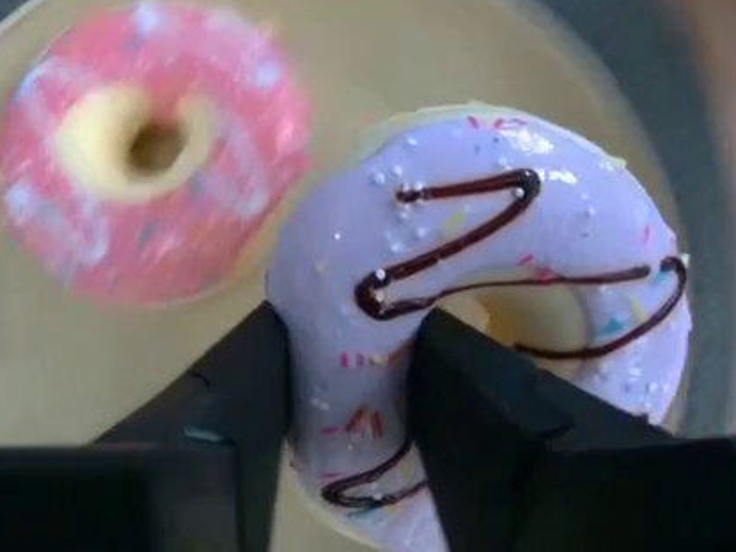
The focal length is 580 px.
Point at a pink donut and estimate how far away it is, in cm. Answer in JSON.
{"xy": [139, 240], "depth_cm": 13.0}
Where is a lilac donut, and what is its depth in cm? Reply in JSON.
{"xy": [486, 196], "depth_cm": 8.4}
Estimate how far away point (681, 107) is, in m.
0.166
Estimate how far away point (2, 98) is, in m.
0.156
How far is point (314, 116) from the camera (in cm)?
16.2
